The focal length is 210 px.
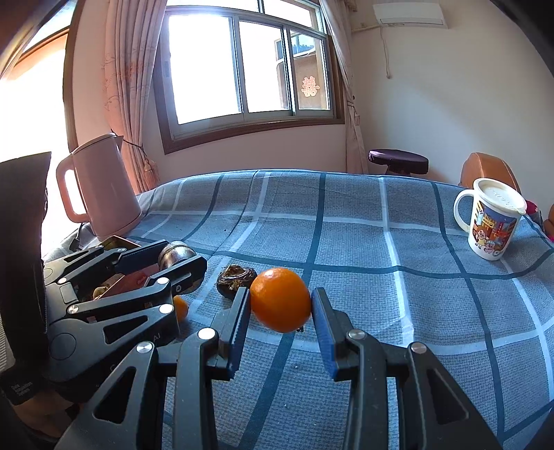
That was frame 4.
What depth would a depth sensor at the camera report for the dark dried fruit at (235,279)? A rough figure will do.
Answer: Looks like 200 millimeters.
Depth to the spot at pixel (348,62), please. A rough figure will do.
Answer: Close to 1563 millimeters.
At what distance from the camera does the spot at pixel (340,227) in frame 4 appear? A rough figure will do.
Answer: It's roughly 306 millimeters from the lens.
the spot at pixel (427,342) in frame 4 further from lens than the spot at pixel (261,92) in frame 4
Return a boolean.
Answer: false
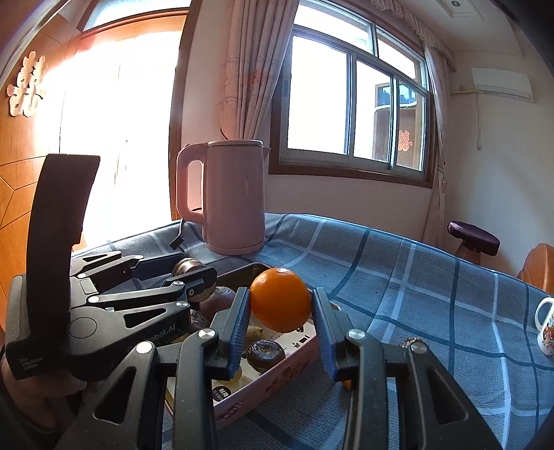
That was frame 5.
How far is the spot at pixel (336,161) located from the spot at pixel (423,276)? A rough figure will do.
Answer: Just about 1214 millimeters.
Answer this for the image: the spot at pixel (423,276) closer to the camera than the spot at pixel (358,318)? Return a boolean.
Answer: false
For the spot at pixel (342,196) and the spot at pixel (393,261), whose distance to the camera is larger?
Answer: The spot at pixel (342,196), it's more distant.
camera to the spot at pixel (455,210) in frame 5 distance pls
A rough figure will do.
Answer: Around 1784 millimeters.
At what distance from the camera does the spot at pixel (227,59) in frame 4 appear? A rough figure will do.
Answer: The spot at pixel (227,59) in frame 4 sits about 1069 millimeters away.
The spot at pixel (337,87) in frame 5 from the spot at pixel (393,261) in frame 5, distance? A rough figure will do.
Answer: ~1417 millimeters
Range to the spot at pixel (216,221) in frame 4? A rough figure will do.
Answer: It's 364 millimeters away.
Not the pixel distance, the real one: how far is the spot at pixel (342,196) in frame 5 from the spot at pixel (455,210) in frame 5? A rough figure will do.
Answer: That's roughly 1610 millimeters.
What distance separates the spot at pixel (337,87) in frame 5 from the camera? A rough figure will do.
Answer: It's about 1200 millimeters away.
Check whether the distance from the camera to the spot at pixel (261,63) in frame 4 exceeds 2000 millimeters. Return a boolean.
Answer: false
